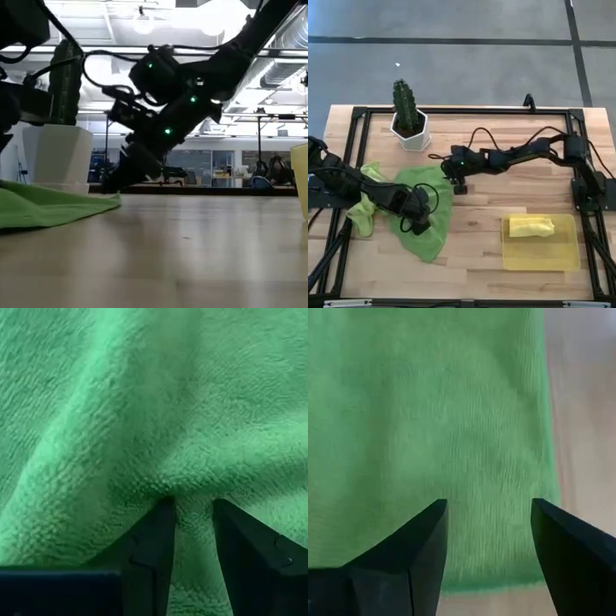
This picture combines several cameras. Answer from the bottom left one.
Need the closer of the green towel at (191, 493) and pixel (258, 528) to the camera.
Going with pixel (258, 528).

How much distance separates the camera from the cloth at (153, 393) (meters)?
That's 0.096m.

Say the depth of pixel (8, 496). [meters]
Around 0.094m.

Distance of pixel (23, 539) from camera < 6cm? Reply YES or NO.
NO

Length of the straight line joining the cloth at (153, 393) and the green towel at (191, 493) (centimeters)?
It comes to 3.7cm.

